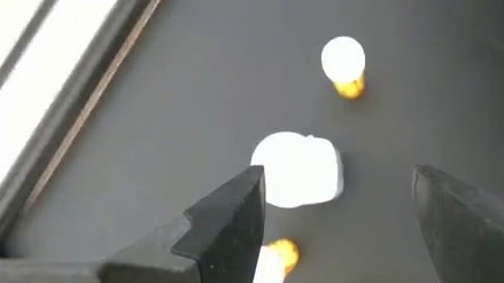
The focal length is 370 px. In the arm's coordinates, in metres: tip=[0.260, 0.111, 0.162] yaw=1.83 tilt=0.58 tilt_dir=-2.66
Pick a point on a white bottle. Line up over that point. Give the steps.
White bottle: pixel (297, 170)
Going straight down, the gripper lands at: (353, 191)
Offset right in the picture ≈ -0.028 m
Offset up in the picture ≈ 0.011 m
Picture right, in the arm's axes = (cos(yaw), sin(yaw)) = (cos(1.83), sin(1.83)) = (-0.256, 0.967)
Picture up, in the arm's axes = (-sin(yaw), cos(yaw)) = (-0.967, -0.256)
Move = offset right × picture right + offset up × picture up = -0.028 × (-0.256, 0.967) + 0.011 × (-0.967, -0.256) = (-0.003, -0.030) m
Goal = tip + move = (0.260, 0.111) + (-0.003, -0.030) = (0.257, 0.081) m
Length of the move = √((-0.003)² + (-0.030)²) = 0.030 m
Lined up before the move (within 0.02 m)? 0.030 ≥ 0.02, so no
